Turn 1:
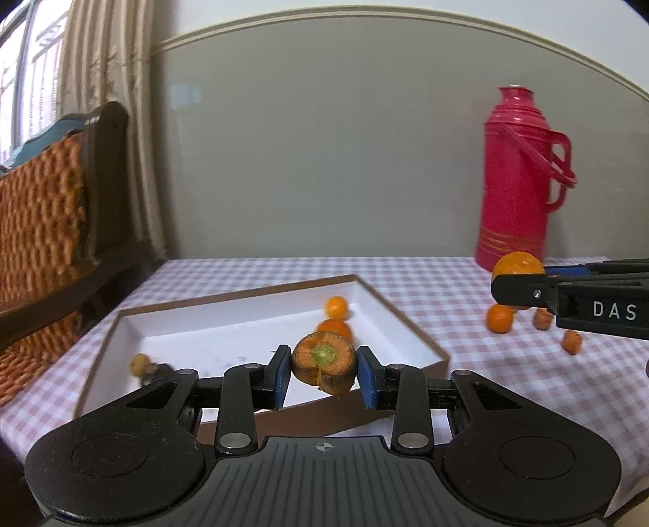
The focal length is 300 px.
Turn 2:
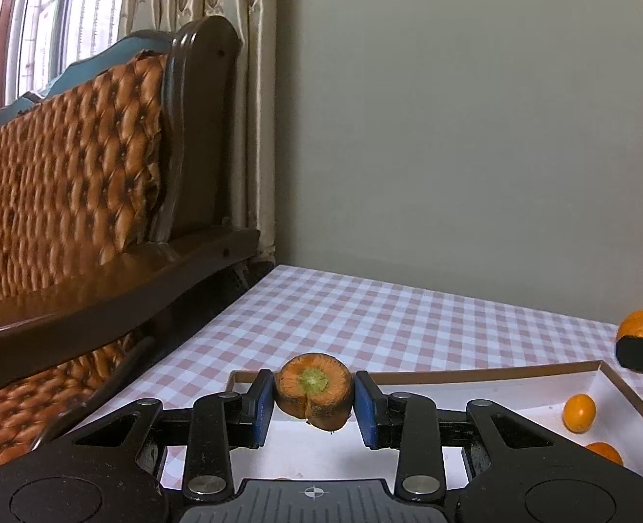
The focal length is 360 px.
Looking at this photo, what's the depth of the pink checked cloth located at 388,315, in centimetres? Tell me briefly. That's 43.5 centimetres.
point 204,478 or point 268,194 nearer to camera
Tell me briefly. Point 204,478, it seems.
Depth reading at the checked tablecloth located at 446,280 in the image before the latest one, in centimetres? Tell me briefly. Estimated at 50.6 centimetres.
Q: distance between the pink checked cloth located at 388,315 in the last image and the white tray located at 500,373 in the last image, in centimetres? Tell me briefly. About 19.2 centimetres apart.
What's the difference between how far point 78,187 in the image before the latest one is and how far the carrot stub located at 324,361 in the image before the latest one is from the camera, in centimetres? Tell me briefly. It's 31.5 centimetres farther away.
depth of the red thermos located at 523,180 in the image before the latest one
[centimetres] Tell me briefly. It's roughly 43.4 centimetres from the lens.
